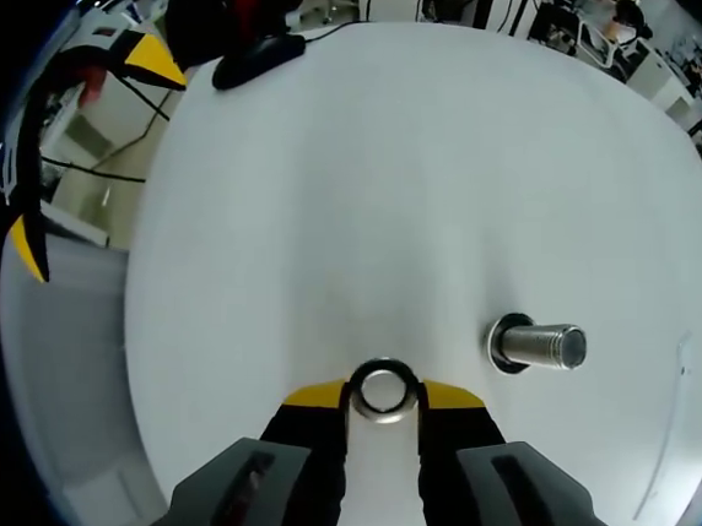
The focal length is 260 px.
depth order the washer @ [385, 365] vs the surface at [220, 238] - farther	the surface at [220, 238]
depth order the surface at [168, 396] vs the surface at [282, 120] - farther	the surface at [282, 120]
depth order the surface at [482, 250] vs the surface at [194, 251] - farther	the surface at [194, 251]
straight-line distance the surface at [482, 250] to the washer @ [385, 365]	9.0 cm
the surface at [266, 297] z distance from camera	15.4 cm
